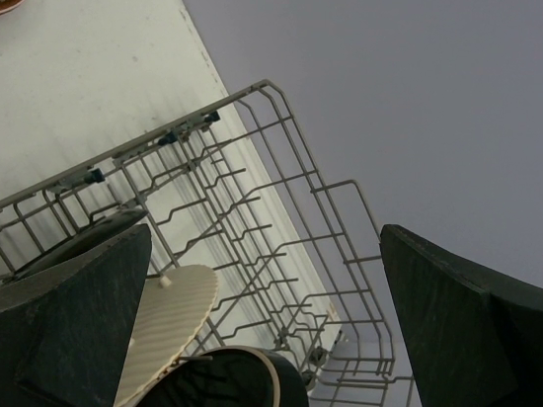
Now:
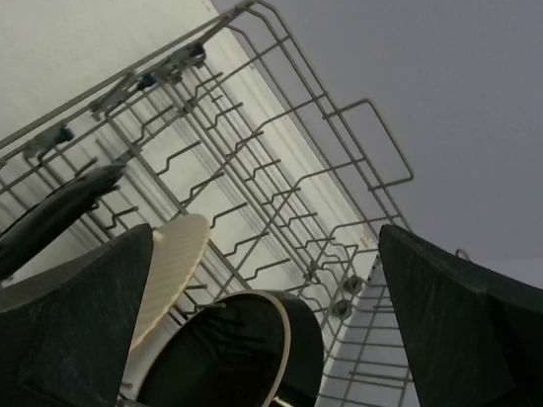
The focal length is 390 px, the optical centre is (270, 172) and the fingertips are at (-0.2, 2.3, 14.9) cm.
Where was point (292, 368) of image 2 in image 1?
out of view
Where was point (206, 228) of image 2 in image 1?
[218, 278]
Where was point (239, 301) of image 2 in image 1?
[225, 356]
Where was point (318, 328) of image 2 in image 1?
[304, 386]
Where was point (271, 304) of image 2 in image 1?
[258, 360]
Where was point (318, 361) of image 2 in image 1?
out of view
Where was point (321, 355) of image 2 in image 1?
out of view
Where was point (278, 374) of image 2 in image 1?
out of view
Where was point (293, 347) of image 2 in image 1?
[282, 402]
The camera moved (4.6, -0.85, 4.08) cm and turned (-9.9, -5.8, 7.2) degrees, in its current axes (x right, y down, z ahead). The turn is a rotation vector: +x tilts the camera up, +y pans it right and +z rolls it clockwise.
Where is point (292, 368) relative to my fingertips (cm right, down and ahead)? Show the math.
In image 1: out of view, so can't triangulate
Depth by eye: about 29.0 cm
Right of the camera = (x - centre x) * depth / focal length = (292 - 270) * 29.0 / 390 = 1.6 cm
Down from the camera = (y - centre y) * depth / focal length = (368 - 172) * 29.0 / 390 = 14.6 cm
From the fingertips = (right, down, depth) - fingertips = (1.6, 14.6, 29.0) - (-0.2, 2.3, 14.9) = (1.8, 12.3, 14.1) cm
Between the fingers? no
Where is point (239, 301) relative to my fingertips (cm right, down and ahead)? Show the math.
In image 1: (225, 356)
Lens distortion: small
Without the rotation = (225, 356) rotated by (9.9, 5.8, -7.2) degrees = (284, 280)
Shift in x = 284 - 239 = 45 px
Pixels from centre = 284 - 270 = 14 px
Depth = (focal length * move right - pixels from centre * move ahead) / shift = (390 * 4.6 - 14 * 4.08) / 45 = (1794 - 57.12) / 45 = 1736.88 / 45 = 38.6 cm
Right of the camera = (x - centre x) * depth / focal length = (239 - 270) * 38.6 / 390 = -3.1 cm
Down from the camera = (y - centre y) * depth / focal length = (301 - 172) * 38.6 / 390 = 12.8 cm
From the fingertips = (right, down, depth) - fingertips = (-3.1, 12.8, 38.6) - (-0.2, 2.3, 14.9) = (-2.9, 10.5, 23.7) cm
Between the fingers? no
